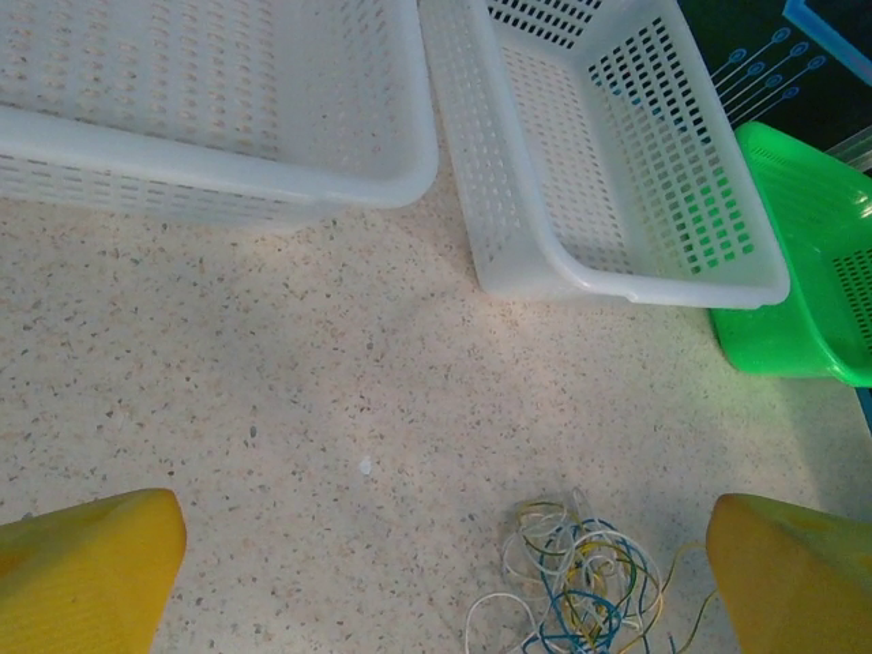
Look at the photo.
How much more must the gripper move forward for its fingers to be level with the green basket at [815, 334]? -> 30.7 centimeters
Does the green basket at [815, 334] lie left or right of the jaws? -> right
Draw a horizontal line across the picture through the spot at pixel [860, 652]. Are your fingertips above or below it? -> above
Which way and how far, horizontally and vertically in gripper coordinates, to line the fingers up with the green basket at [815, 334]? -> right 29.5 centimeters; down 12.3 centimeters
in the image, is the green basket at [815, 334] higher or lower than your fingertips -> higher
